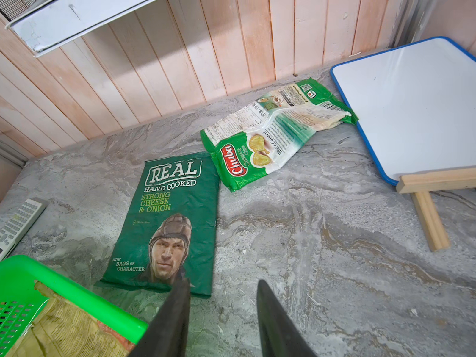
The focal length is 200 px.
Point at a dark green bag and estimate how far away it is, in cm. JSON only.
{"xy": [163, 250], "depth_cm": 33.3}
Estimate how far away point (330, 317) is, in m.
0.237
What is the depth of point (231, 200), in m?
0.364
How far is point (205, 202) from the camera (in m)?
0.366
